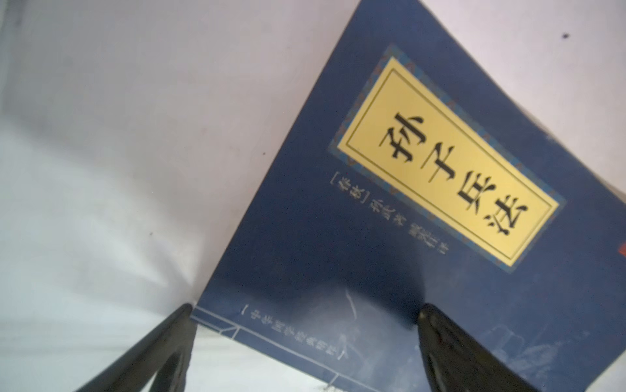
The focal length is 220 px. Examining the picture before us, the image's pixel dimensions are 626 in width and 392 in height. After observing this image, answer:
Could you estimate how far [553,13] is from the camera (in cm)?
8.1

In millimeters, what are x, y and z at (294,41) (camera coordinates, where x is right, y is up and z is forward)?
(-4, 49, 77)

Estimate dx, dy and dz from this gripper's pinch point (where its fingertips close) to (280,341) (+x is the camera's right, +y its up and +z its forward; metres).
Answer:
(-0.011, -0.010, 0.004)

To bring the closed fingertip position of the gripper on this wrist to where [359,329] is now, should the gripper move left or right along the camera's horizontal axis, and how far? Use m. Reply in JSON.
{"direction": "right", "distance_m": 0.024}

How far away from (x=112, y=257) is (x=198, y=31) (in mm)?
87

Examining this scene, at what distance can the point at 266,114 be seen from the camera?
82 millimetres

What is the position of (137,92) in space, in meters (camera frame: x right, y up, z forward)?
(-0.060, 0.033, 0.077)

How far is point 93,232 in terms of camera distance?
86mm

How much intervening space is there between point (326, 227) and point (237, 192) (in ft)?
0.122

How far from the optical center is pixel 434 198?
84 millimetres

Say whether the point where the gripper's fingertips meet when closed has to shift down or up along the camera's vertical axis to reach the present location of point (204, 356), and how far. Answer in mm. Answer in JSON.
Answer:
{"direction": "down", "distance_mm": 18}

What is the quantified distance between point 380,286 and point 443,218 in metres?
0.036

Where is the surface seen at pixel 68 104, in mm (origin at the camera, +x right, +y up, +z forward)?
(-83, 29, 76)

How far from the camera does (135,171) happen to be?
0.271 ft

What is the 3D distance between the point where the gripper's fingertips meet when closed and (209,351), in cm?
4.7

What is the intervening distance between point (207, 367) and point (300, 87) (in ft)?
0.398

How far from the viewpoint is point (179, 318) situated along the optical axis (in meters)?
0.081

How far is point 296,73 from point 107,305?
11.7 cm

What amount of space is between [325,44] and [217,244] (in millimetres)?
82

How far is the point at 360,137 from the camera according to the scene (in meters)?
0.078

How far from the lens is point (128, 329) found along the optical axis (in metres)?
0.095

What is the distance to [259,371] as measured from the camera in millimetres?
104
